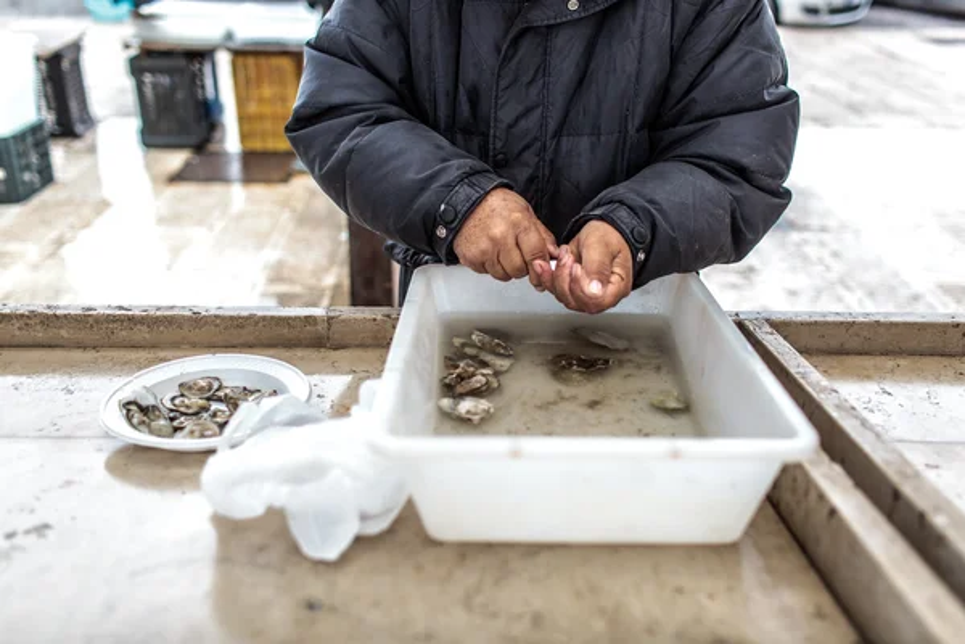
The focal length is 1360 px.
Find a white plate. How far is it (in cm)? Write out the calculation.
Position in the image: (198, 369)
Opposite edges: (102, 417), (296, 369)
Apparent span = √((296 - 102)² + (417 - 369)²) = 200 px
Actual span ≈ 22.6 cm
Depth = focal length × actual span / apparent span = 1360 × 22.6 / 200 = 153.7 cm
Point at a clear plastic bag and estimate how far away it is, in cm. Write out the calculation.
Position in the image: (304, 475)
Opposite edges: (221, 446), (401, 507)
Apparent span = √((401 - 221)² + (507 - 446)²) = 190 px
Actual span ≈ 17.8 cm
Depth = focal length × actual span / apparent span = 1360 × 17.8 / 190 = 127.4 cm
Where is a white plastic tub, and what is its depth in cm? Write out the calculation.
Position in the image: (589, 464)
Opposite edges: (370, 409), (814, 448)
Apparent span = √((814 - 370)² + (448 - 409)²) = 446 px
Actual span ≈ 40.7 cm
Depth = focal length × actual span / apparent span = 1360 × 40.7 / 446 = 124.1 cm
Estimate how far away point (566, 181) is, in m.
1.619
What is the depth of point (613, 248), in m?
1.446
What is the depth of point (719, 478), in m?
1.211
